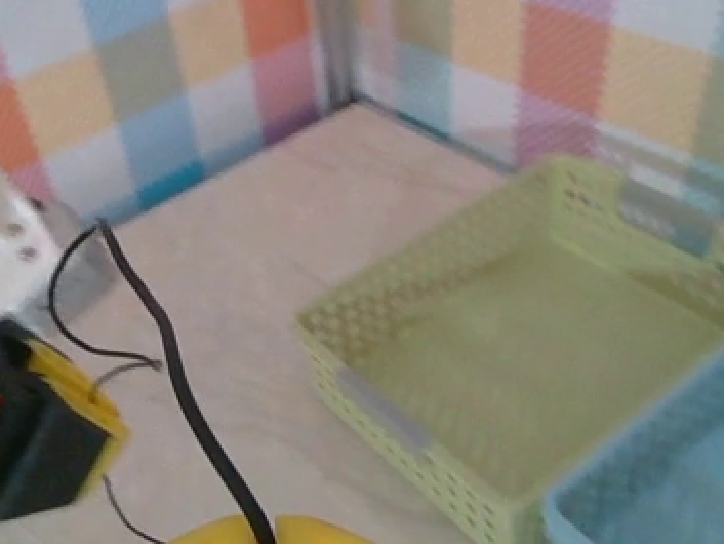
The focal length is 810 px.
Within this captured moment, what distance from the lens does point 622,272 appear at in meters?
0.692

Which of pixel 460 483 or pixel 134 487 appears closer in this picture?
pixel 460 483

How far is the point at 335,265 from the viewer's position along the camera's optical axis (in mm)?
733

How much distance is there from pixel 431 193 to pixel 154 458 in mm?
380

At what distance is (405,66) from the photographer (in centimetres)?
90.6

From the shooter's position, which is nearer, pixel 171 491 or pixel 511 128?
pixel 171 491

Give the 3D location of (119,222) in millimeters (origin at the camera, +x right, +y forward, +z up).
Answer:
(-269, 871, 55)

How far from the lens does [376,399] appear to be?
50.6 centimetres

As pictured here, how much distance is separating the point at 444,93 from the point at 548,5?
0.178 m

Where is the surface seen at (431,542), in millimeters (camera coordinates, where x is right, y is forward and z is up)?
(43, 522, -171)

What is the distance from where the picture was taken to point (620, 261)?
2.259 feet

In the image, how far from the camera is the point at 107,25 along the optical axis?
756mm

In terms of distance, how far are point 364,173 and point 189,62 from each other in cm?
22.1

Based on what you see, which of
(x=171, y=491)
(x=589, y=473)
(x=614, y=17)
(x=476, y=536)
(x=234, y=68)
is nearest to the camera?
(x=589, y=473)

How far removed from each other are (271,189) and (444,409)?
33.2 centimetres

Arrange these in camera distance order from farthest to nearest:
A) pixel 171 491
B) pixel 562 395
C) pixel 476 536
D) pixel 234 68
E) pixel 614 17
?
pixel 234 68, pixel 614 17, pixel 562 395, pixel 171 491, pixel 476 536

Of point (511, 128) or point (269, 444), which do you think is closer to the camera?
point (269, 444)

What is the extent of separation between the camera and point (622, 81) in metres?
0.702

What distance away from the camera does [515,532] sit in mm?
473

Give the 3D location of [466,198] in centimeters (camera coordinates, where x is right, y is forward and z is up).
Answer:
(9.9, 79.6, 7.2)

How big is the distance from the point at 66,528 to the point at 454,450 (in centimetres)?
27.4

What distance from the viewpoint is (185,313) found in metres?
0.697
